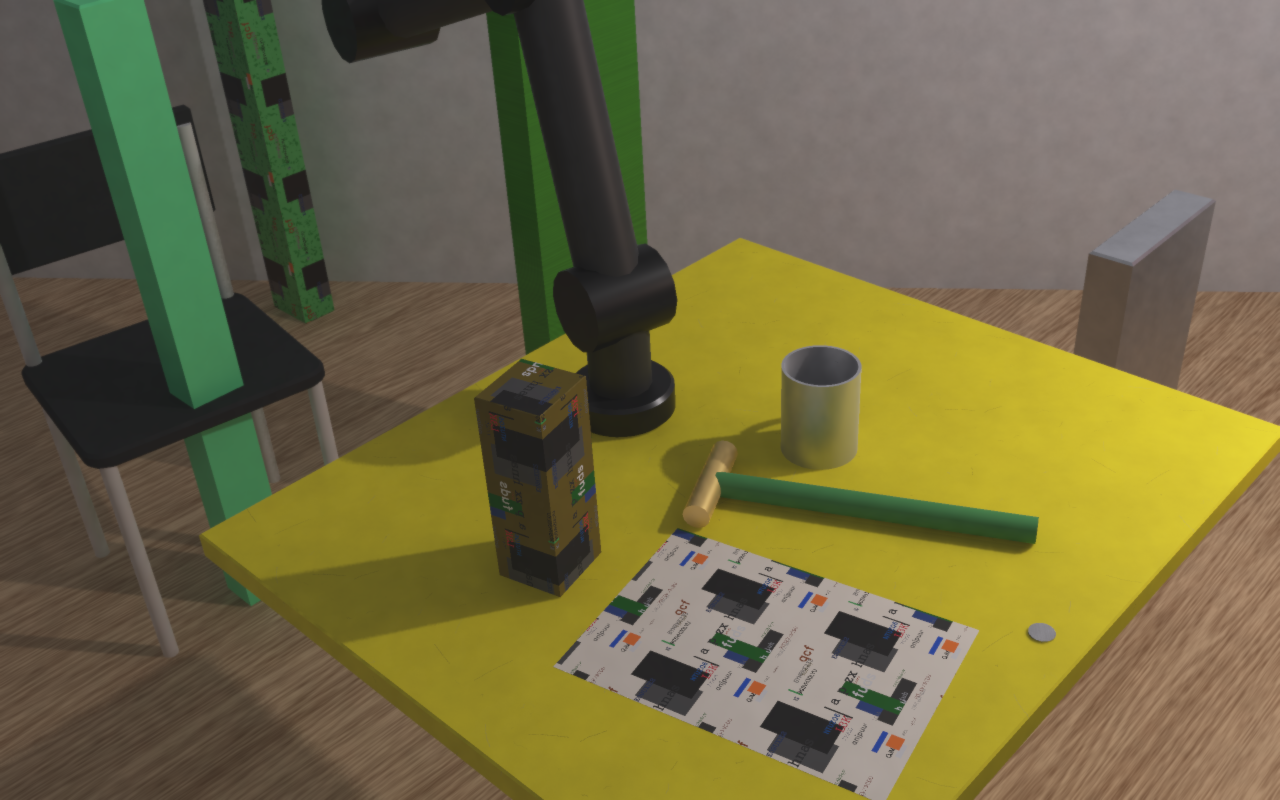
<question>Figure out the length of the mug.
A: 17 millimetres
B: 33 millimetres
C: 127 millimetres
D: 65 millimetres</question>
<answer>C</answer>
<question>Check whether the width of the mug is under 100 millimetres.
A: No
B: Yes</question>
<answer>B</answer>
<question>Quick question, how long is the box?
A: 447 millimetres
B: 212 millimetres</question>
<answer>B</answer>
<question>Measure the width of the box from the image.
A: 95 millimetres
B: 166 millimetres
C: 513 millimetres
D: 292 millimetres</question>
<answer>A</answer>
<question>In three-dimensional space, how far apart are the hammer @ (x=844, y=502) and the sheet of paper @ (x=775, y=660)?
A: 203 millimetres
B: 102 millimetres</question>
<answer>A</answer>
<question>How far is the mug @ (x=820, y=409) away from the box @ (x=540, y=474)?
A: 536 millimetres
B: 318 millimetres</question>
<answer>B</answer>
